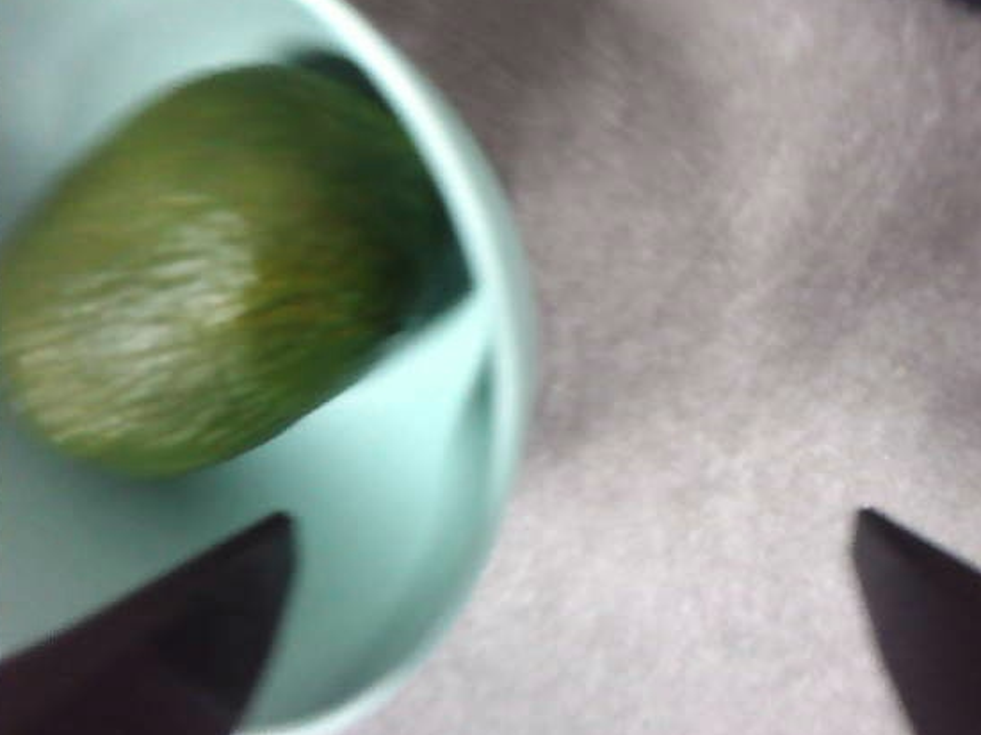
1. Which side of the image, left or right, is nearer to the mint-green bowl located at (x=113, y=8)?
left
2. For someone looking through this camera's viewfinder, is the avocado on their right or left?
left
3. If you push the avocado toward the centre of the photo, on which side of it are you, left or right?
left
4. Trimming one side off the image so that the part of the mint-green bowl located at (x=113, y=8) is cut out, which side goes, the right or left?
left
